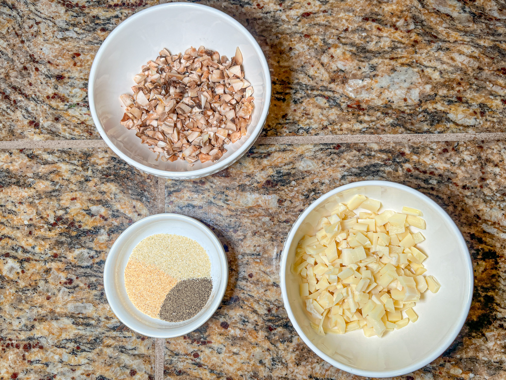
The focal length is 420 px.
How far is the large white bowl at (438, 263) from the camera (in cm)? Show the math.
Edges: (376, 180), (376, 377)
True span ≈ 16.8 cm
Span in the image = 377 − 180 = 197 px
Distance = focal length × true span / span in the image = 420 × 16.8 / 197 = 35.8 cm
